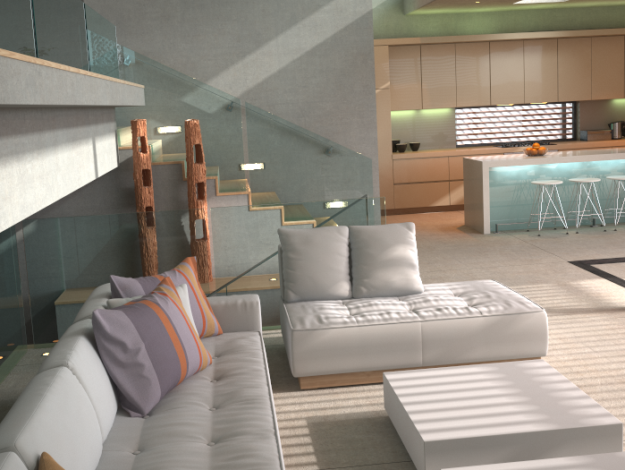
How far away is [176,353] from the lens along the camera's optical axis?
3735 millimetres

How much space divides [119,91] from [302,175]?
2634 millimetres

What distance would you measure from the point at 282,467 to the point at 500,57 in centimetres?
990

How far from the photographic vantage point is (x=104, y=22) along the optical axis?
6.71 metres

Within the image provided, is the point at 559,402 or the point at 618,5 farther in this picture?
the point at 618,5

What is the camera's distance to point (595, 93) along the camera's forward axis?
472 inches

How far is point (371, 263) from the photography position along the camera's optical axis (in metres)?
5.36

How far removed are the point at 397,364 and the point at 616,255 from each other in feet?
14.1

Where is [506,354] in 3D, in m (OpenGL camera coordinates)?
(1.18, -0.72, -4.87)

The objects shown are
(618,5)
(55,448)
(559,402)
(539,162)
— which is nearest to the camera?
(55,448)

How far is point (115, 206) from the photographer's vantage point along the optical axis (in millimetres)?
7848

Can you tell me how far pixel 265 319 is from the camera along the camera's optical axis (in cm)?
610

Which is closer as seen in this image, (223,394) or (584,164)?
(223,394)

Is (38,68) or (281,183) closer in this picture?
(38,68)

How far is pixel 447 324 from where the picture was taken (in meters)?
4.80

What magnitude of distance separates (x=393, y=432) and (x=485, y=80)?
8.59 m

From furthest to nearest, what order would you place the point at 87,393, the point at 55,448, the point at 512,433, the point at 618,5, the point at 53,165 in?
the point at 618,5 → the point at 53,165 → the point at 512,433 → the point at 87,393 → the point at 55,448

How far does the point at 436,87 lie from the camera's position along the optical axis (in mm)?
11708

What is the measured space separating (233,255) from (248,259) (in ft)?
0.37

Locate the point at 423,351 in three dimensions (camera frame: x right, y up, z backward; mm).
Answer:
(668, -699, -4802)

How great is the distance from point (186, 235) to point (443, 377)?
2.49 meters

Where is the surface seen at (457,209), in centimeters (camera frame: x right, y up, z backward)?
(217, 39, -1187)

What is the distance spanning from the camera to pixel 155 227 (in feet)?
19.3
